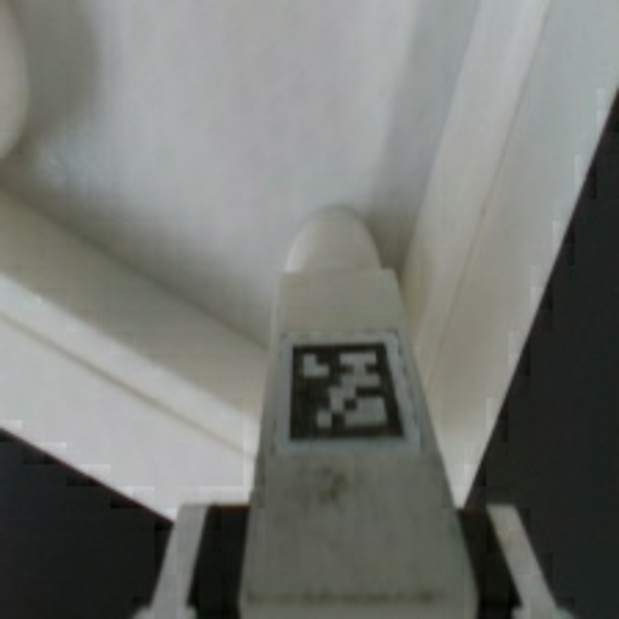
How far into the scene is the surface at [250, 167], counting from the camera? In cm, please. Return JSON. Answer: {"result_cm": 13.6}
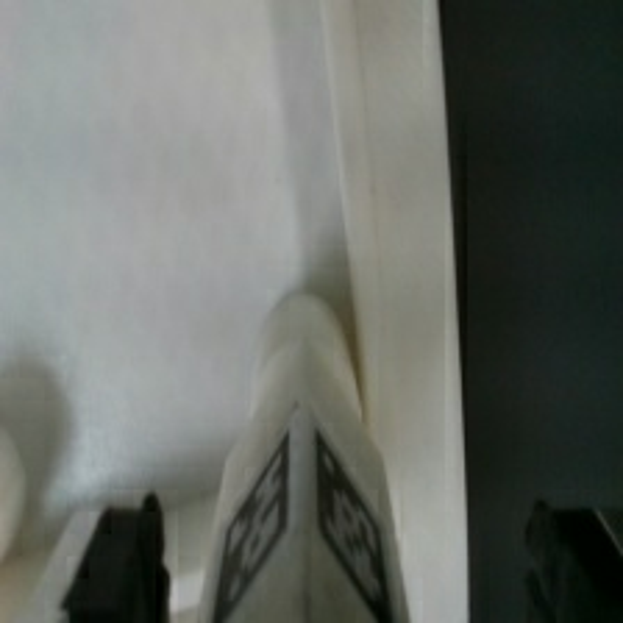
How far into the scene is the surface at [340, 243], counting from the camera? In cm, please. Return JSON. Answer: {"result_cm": 14.5}
